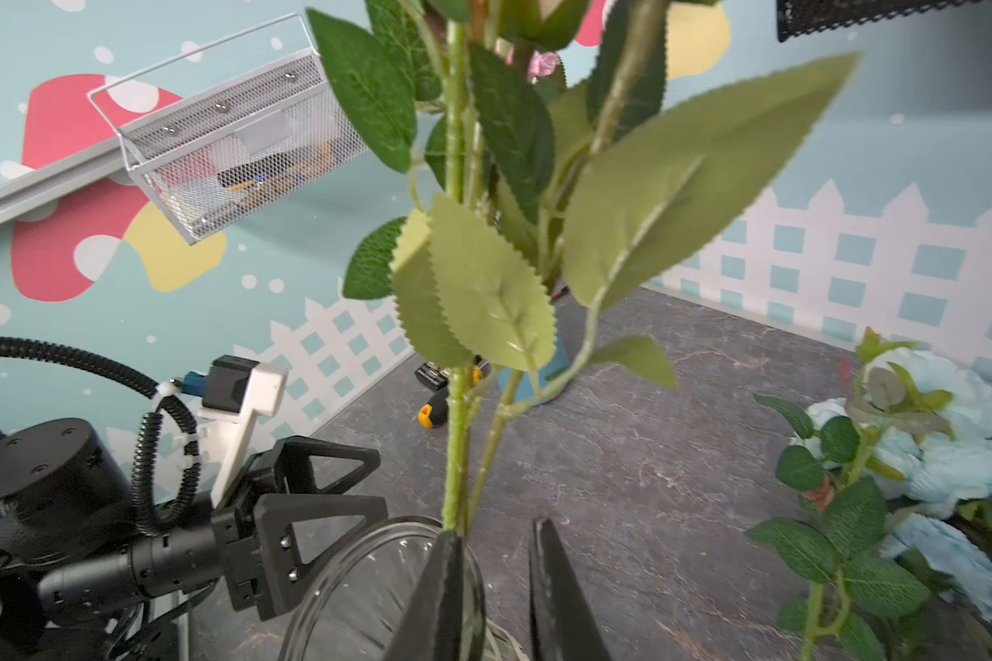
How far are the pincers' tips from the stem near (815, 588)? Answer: Close to 307 millimeters.
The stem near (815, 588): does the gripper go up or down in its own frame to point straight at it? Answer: Move down.
